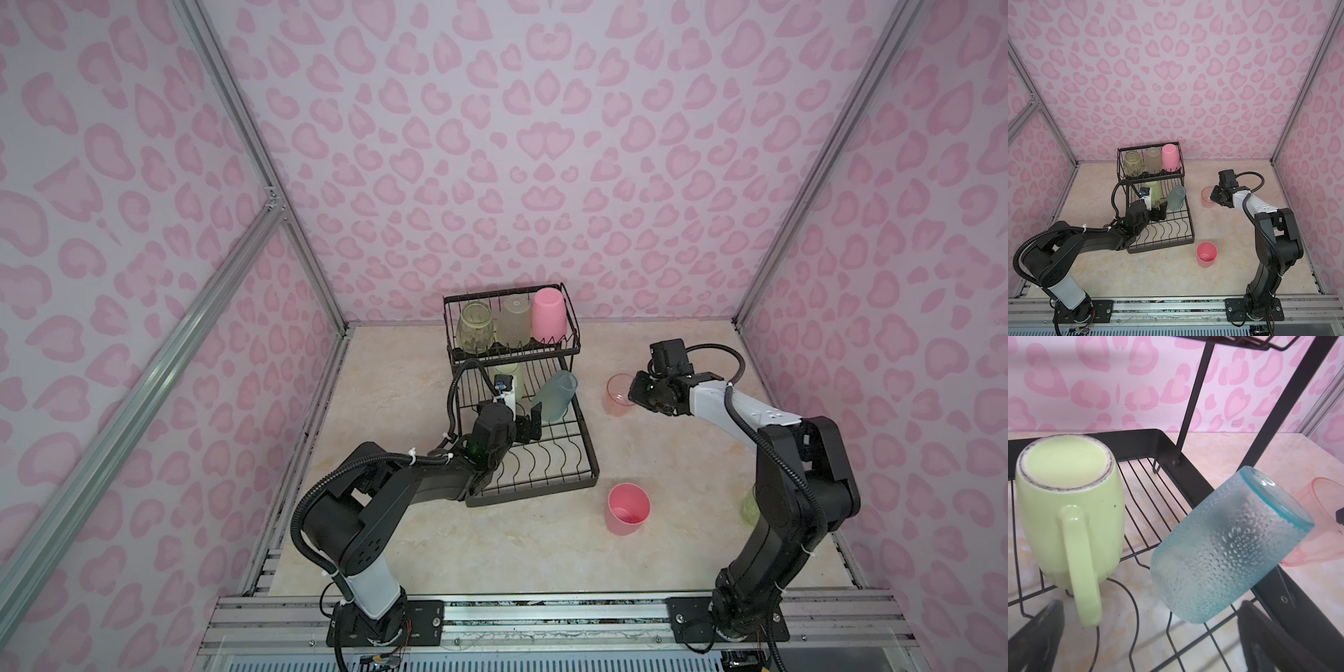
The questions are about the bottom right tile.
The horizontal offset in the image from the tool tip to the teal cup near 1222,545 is 52 mm right.
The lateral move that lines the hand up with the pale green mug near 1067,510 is 45 mm left.
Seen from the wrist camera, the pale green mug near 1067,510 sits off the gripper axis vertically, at 37 mm up.
